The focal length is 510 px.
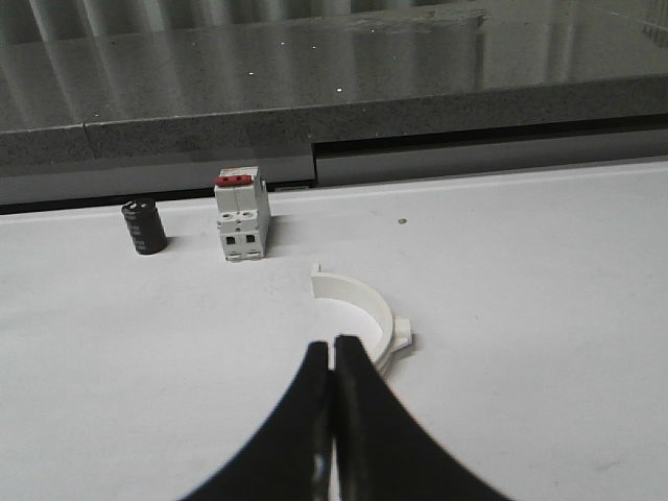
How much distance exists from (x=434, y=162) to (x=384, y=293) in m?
0.219

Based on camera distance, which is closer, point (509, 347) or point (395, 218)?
point (509, 347)

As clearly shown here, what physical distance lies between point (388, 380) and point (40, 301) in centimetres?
30.5

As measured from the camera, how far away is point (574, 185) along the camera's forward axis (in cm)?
52.7

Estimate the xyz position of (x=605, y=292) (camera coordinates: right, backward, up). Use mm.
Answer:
(202, -381, -40)

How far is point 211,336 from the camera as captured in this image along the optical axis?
1.245 feet

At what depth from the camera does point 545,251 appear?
433 millimetres

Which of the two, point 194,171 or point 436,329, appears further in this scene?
point 194,171

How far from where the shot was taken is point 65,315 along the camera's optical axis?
16.43 inches

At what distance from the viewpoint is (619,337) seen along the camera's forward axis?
1.120 ft

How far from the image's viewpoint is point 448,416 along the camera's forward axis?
30.0 centimetres

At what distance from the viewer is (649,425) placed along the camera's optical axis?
0.283m

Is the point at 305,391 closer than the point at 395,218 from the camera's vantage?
Yes

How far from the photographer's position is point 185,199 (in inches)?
23.12

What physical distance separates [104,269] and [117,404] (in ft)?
0.569

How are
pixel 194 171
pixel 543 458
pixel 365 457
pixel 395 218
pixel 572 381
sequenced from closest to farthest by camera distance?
pixel 365 457
pixel 543 458
pixel 572 381
pixel 395 218
pixel 194 171

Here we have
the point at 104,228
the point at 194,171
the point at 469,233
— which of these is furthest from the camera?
the point at 194,171

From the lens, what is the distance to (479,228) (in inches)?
18.64

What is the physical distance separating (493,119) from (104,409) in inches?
16.88

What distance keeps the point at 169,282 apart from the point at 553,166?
0.419m

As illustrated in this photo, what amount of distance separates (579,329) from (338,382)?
0.310 meters

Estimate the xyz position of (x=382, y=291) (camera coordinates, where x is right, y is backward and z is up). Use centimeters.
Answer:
(4.1, -40.8, -4.2)

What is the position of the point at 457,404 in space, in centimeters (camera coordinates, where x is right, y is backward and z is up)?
(7.6, -30.7, -9.9)
